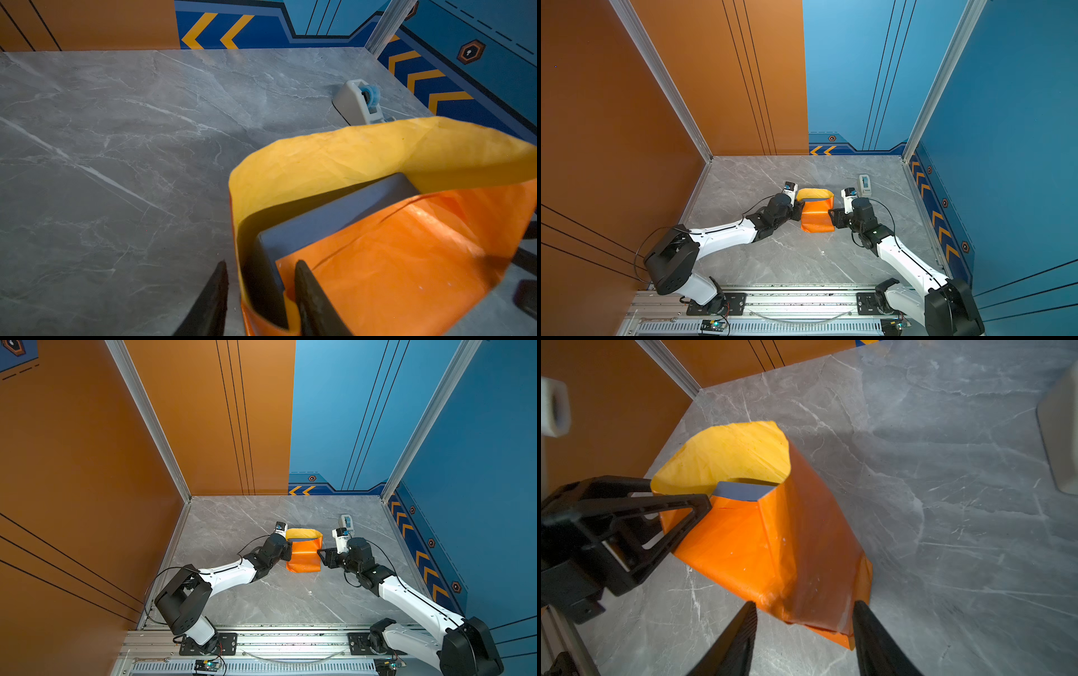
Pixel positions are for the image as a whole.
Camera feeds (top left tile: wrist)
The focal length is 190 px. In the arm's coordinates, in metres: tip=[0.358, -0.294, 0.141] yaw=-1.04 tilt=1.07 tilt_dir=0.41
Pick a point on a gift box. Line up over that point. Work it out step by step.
Gift box: at (334, 221)
Where the gripper would land: (256, 275)
Offset right in the picture ~ 0.047 m
Offset up in the picture ~ 0.027 m
Picture right, in the arm's axes = (cos(yaw), sin(yaw)) = (cos(-1.04), sin(-1.04)) = (0.506, -0.862)
Picture up, in the arm's axes = (-sin(yaw), cos(yaw)) = (0.862, 0.506)
Move = offset right * picture right + offset up * picture up = 0.047 * (0.506, -0.862) + 0.027 * (0.862, 0.506) = (0.047, -0.027) m
New position = tip + move = (0.358, -0.294) + (0.047, -0.027) = (0.405, -0.321) m
Distance to move = sqrt(0.047**2 + (-0.027)**2) = 0.054 m
Already lined up (within 0.02 m)? 0.054 >= 0.02, so no
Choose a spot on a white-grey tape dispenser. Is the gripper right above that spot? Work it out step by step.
White-grey tape dispenser: at (360, 101)
Where the gripper would land: (256, 275)
Offset right in the picture ~ 0.210 m
Offset up in the picture ~ 0.272 m
Picture right, in the arm's axes = (cos(yaw), sin(yaw)) = (cos(-1.04), sin(-1.04)) = (0.506, -0.862)
Picture up, in the arm's axes = (-sin(yaw), cos(yaw)) = (0.862, 0.506)
Move = offset right * picture right + offset up * picture up = 0.210 * (0.506, -0.862) + 0.272 * (0.862, 0.506) = (0.341, -0.043) m
New position = tip + move = (0.358, -0.294) + (0.341, -0.043) = (0.699, -0.337) m
Distance to move = sqrt(0.341**2 + (-0.043)**2) = 0.344 m
Lined up (within 0.02 m)? 0.344 >= 0.02, so no
